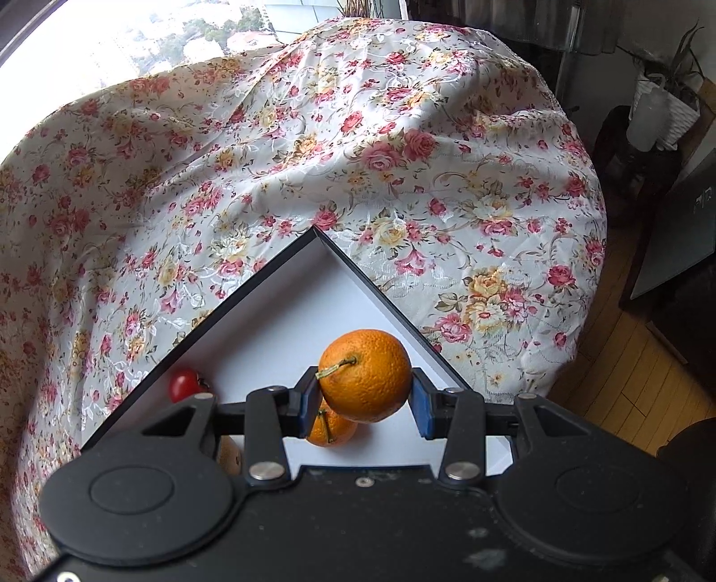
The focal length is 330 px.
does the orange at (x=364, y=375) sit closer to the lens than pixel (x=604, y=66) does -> Yes
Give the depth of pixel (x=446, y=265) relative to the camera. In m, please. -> About 0.251 meters
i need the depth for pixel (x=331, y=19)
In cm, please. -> About 36.8 centimeters
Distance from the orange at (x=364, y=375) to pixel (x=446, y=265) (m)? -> About 0.158 meters
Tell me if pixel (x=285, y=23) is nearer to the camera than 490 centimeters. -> Yes
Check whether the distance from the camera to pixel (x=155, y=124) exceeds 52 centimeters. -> No
